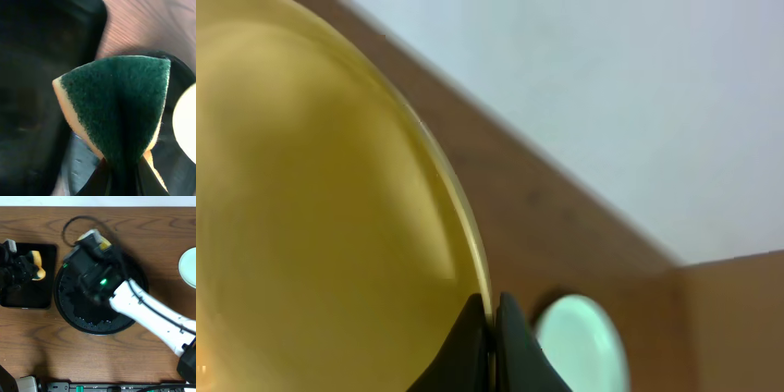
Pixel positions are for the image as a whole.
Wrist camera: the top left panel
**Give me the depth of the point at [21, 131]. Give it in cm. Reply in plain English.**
The depth of the point at [21, 131] is 23 cm.

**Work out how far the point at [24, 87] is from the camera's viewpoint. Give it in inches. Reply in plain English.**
From where the picture was taken, the point at [24, 87] is about 9 in away.

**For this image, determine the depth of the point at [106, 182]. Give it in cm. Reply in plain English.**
The point at [106, 182] sits 6 cm from the camera.

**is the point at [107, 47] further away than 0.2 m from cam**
yes

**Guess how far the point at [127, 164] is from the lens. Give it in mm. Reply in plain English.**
The camera sees the point at [127, 164] at a depth of 73 mm.

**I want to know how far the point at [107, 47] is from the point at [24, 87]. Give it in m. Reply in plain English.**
The direct distance between the point at [107, 47] and the point at [24, 87] works out to 0.14 m.

